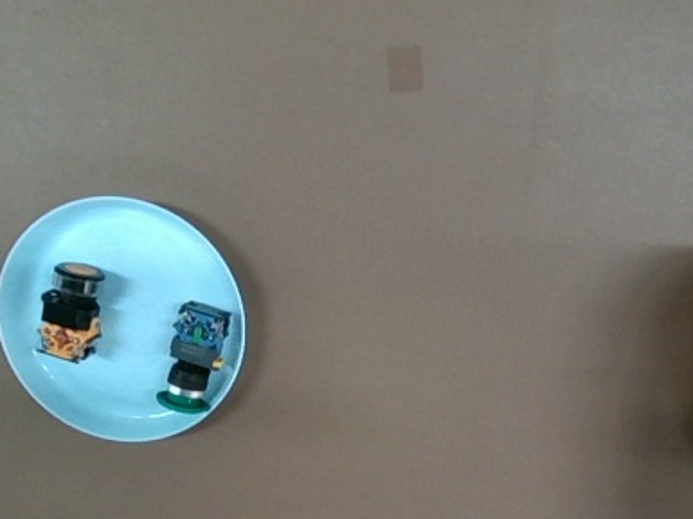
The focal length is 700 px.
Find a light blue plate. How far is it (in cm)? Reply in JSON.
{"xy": [159, 264], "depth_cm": 52.1}
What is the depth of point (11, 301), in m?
0.520
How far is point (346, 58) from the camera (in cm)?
48.3
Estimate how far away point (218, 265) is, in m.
0.517
